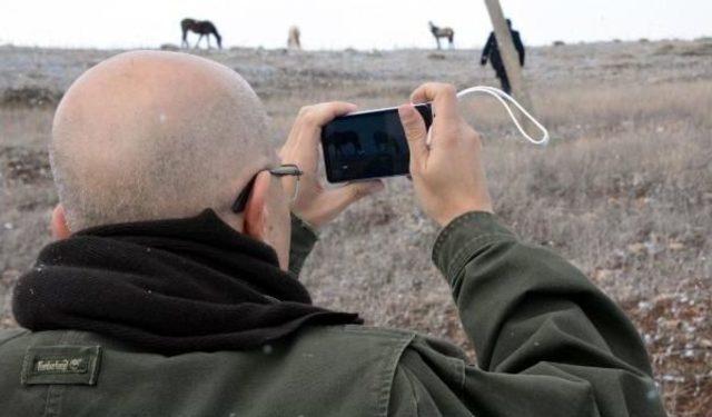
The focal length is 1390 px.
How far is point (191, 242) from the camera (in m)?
1.108
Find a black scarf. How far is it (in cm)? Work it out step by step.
Pixel: (169, 287)
Endpoints: (19, 280), (359, 320)
Apparent span = √((359 - 19)² + (320 - 280)²) = 342 px
Real span ≈ 26.7 cm
Distance from the camera = focal length × real span / apparent span = 1390 × 26.7 / 342 = 108.5 cm
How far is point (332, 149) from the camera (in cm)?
147.2
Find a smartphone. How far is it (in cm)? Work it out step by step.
Pixel: (367, 145)
Endpoints: (324, 160), (432, 121)
Apparent span = √((432 - 324)² + (160 - 121)²) = 115 px
Real span ≈ 12.0 cm
Distance from the camera = focal length × real span / apparent span = 1390 × 12.0 / 115 = 145.0 cm
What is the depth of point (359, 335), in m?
1.084
